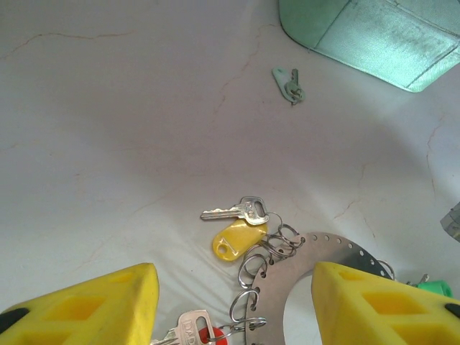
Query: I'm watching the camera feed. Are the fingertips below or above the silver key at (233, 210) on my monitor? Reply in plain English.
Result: The fingertips appear below the silver key at (233, 210) in the camera image.
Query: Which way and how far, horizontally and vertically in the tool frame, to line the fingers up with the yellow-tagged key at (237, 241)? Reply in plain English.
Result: To line the gripper up with the yellow-tagged key at (237, 241) in its own frame, it should move 0.3 centimetres right and 6.1 centimetres down.
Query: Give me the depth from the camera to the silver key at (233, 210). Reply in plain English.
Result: The z-distance from the camera to the silver key at (233, 210) is 21.7 centimetres.
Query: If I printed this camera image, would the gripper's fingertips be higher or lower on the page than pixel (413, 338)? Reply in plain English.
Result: The gripper's fingertips are higher in the camera image.
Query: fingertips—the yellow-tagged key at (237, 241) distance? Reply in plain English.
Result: The Euclidean distance from the gripper fingertips to the yellow-tagged key at (237, 241) is 11.2 centimetres.
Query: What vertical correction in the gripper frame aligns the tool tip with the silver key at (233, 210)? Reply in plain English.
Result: In the gripper's own frame, the vertical correction needed to align with the silver key at (233, 210) is 4.9 centimetres down.
